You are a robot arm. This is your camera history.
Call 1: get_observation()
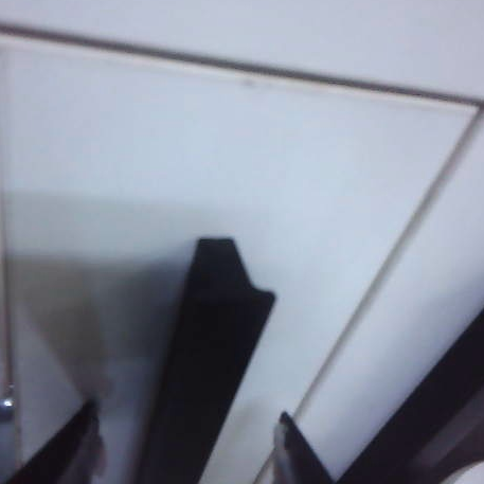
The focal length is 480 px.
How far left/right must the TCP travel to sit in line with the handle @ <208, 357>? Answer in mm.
6 right
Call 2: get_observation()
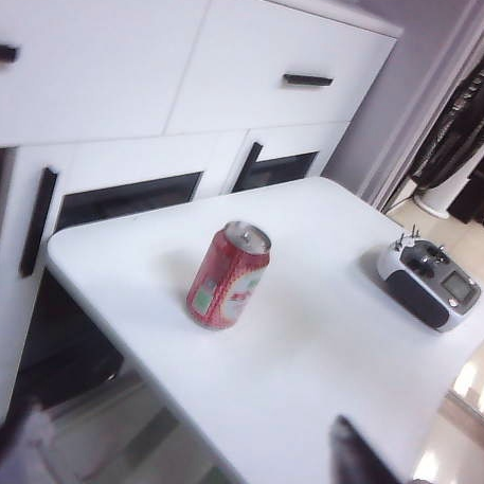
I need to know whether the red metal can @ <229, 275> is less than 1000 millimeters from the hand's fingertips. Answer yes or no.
Yes
